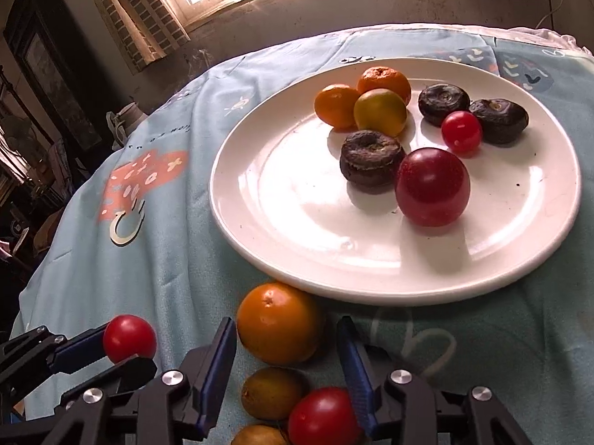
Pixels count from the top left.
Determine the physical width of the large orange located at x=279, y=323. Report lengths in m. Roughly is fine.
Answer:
0.04 m
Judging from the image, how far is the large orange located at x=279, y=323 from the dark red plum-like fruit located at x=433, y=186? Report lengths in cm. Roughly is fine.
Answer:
9 cm
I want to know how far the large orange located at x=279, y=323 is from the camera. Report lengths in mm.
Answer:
106 mm
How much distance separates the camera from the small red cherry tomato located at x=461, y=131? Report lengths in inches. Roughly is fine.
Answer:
5 in
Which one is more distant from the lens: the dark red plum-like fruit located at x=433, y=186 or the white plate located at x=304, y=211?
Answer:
The white plate
